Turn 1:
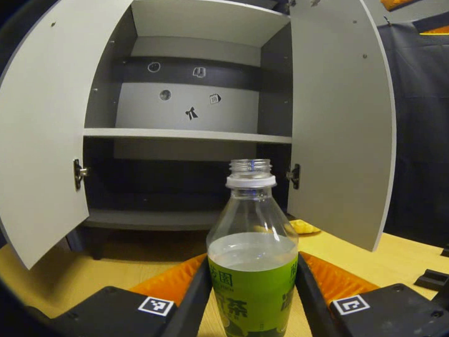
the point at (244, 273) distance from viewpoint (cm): 10.1
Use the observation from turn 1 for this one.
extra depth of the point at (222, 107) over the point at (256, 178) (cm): 55.6
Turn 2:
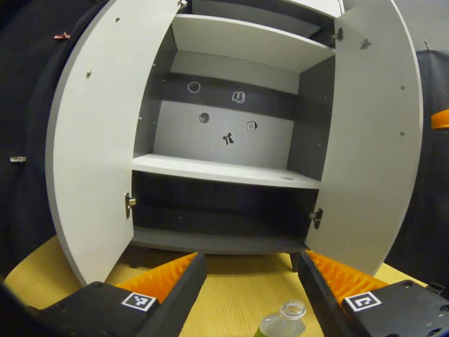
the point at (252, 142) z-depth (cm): 72.2
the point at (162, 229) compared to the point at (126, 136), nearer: point at (126, 136)
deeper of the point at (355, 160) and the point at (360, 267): point at (355, 160)
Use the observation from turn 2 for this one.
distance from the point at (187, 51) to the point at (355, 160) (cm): 69.7
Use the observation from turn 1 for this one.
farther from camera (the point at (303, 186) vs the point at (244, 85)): point at (244, 85)
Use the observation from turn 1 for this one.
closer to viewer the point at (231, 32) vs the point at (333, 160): point at (333, 160)
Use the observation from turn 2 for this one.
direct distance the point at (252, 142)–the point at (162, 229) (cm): 45.8
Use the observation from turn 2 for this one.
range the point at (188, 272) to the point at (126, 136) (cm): 32.7
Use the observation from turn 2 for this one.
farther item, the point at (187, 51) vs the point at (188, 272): point at (187, 51)
